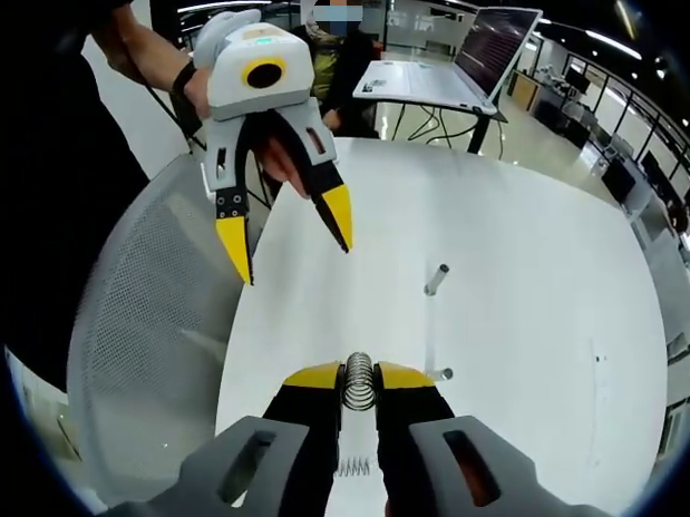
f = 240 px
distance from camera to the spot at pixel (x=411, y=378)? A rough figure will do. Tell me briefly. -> Roughly 9cm from the viewpoint.
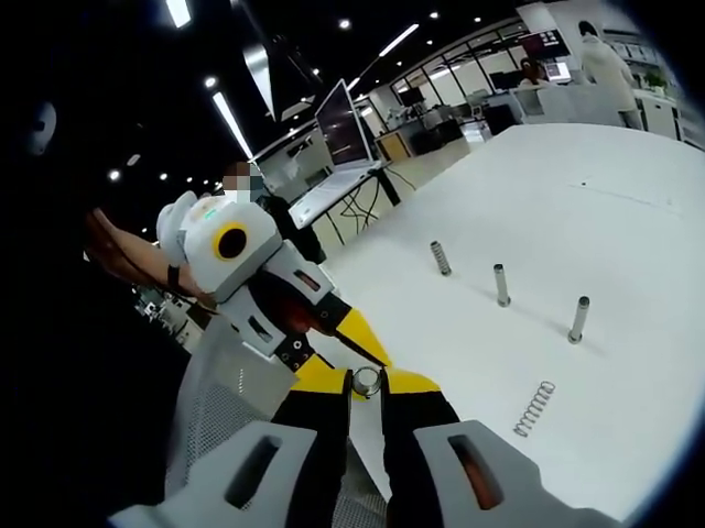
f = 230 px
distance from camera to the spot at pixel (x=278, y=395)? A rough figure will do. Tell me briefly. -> Roughly 28cm from the viewpoint.
